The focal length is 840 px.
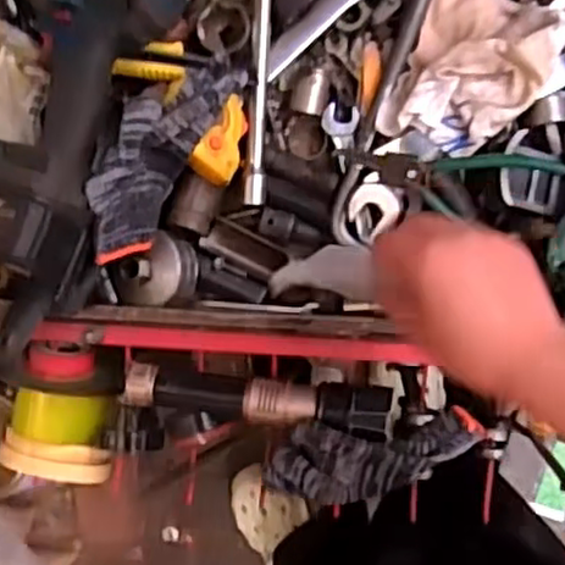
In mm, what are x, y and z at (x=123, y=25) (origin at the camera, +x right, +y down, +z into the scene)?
(-114, -184, 606)

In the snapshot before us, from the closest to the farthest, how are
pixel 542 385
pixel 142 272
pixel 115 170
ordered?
pixel 542 385, pixel 115 170, pixel 142 272

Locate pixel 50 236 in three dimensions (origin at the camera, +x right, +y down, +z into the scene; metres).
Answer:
(-0.160, -0.032, 0.575)

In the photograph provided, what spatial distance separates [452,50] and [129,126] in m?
0.247

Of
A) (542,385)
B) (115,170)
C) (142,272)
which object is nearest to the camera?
(542,385)

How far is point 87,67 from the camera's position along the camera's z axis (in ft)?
1.972

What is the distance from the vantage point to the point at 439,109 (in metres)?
0.628

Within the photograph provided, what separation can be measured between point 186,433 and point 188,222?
0.558ft

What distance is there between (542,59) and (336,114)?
0.158m

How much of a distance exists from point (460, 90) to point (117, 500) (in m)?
1.000

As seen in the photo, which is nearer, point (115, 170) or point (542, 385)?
point (542, 385)

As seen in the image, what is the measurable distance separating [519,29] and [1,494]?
3.373ft

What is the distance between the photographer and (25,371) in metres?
0.666

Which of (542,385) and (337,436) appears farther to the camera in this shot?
(337,436)

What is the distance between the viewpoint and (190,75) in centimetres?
63.5

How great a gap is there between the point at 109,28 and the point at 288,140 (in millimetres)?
167

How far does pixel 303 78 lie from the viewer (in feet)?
2.187

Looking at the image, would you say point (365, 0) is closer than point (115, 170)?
No

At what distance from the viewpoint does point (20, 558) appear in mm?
590

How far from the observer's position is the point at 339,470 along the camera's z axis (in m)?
0.642

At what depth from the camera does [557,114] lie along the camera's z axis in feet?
2.110

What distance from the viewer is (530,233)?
2.139 ft

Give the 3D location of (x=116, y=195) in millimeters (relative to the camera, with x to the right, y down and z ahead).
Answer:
(-119, -62, 603)
